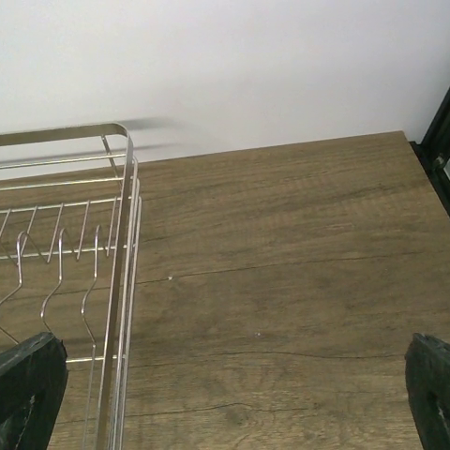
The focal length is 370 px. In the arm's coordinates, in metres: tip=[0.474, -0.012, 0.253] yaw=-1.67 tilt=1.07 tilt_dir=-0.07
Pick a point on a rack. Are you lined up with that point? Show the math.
Rack: pixel (35, 257)
Going straight down, the gripper lands at: (250, 447)
Gap right in the picture ≈ -0.228 m
Gap up in the picture ≈ 0.175 m
Picture right, in the arm's axes = (cos(yaw), sin(yaw)) = (cos(-1.67), sin(-1.67)) = (-0.099, -0.995)
Picture up, in the arm's axes = (-sin(yaw), cos(yaw)) = (0.995, -0.099)
Move = gap right × picture right + gap up × picture up = -0.228 × (-0.099, -0.995) + 0.175 × (0.995, -0.099) = (0.197, 0.210) m
Goal = tip + move = (0.474, -0.012) + (0.197, 0.210) = (0.671, 0.198) m
Distance to move = √(0.197² + 0.210²) = 0.288 m
Lined up (within 0.02 m)? 0.288 ≥ 0.02, so no
